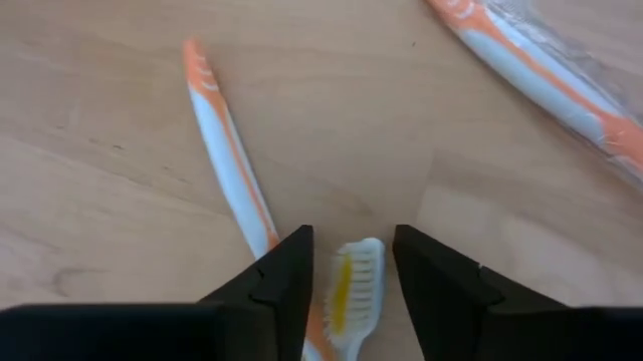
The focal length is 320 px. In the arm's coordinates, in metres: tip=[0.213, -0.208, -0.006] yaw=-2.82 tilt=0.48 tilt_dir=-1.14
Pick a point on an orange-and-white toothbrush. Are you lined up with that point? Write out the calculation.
Orange-and-white toothbrush: pixel (581, 104)
Going straight down, the gripper lands at: (353, 236)
Error right in the image ~ 0.070 m
Error up in the image ~ 0.042 m
Image right, in the arm's axes = (cos(yaw), sin(yaw)) = (cos(-2.82), sin(-2.82)) = (-0.949, -0.316)
Image up, in the arm's axes = (-sin(yaw), cos(yaw)) = (0.316, -0.949)
Move = error right * image right + error up * image up = 0.070 * (-0.949, -0.316) + 0.042 * (0.316, -0.949) = (-0.053, -0.062) m
Goal = tip + move = (0.213, -0.208) + (-0.053, -0.062) = (0.160, -0.270) m
Distance to move = sqrt((-0.053)**2 + (-0.062)**2) = 0.082 m
Lined up (within 0.02 m)? 0.082 >= 0.02, so no
